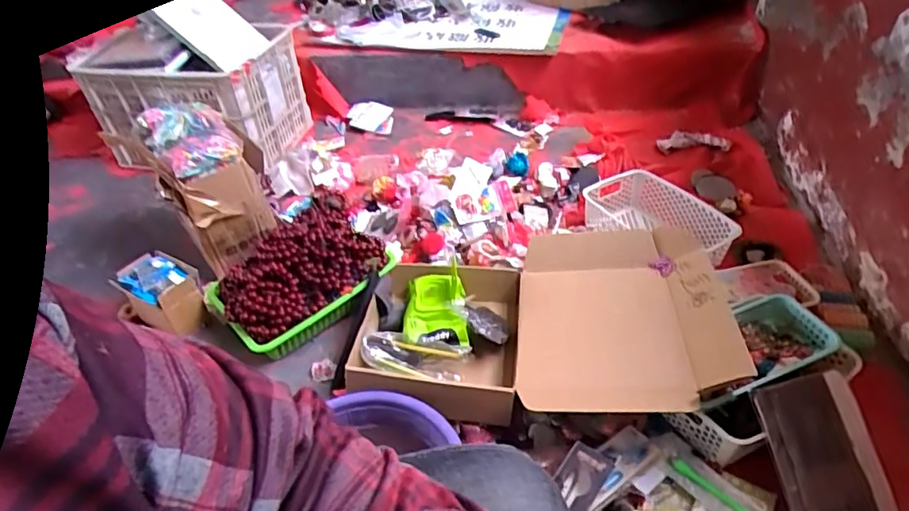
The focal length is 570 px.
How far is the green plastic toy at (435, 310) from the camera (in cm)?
105.3
